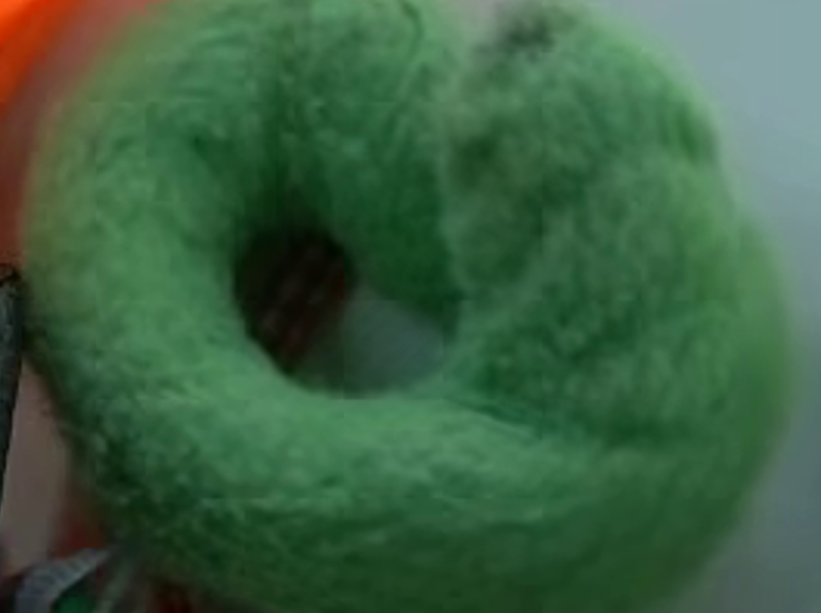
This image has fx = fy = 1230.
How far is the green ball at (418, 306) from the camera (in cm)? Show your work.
True size ≈ 5.6 cm
Edge pixels: (32, 306), (782, 306)
Apparent size = 782 - 32 = 750 px
Distance from the camera = focal length × true size / apparent size = 1230 × 5.6 / 750 = 9.2 cm
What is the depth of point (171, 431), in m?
0.09
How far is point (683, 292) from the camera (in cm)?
8.2
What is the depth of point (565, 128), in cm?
8.4
